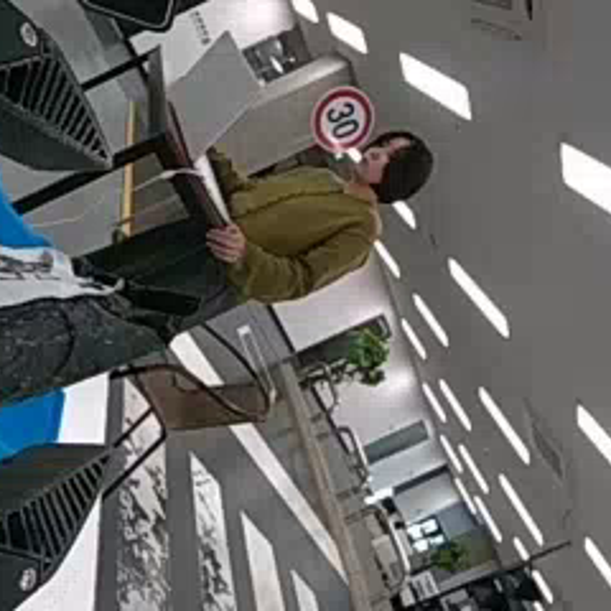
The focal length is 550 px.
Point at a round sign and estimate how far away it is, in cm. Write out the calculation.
Location: (342, 120)
Edges: (342, 87), (342, 154)
Span in pixels = 154 - 87 = 67 px
Real span ≈ 44.5 cm
Distance from the camera = focal length × real span / span in pixels = 550 × 44.5 / 67 = 365.3 cm
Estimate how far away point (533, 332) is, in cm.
482.9
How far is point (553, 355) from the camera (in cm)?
460.5
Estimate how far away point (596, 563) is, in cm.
567.0
